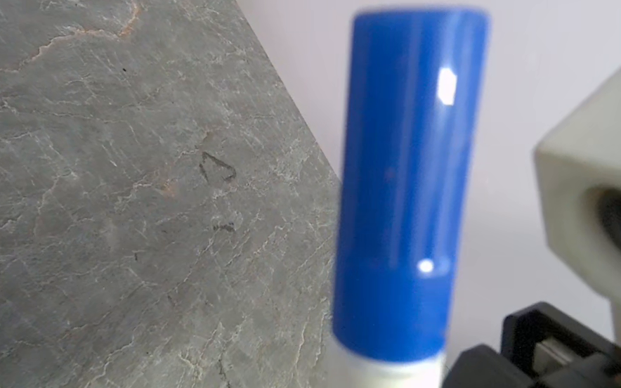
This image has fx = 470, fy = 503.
How far off is the blue cap at (409, 158) from whoever took this picture in cm? Just the number.
=> 4.8
From the camera's point of view, is the surface at (133, 262) or the surface at (283, 256) farther away?
=> surface at (283, 256)
Distance of the surface at (560, 337) from the lens in cm? Just the number.
=> 13.8
am i right that the surface at (511, 16) is further from camera than the surface at (298, 46)
Return a boolean.
=> False
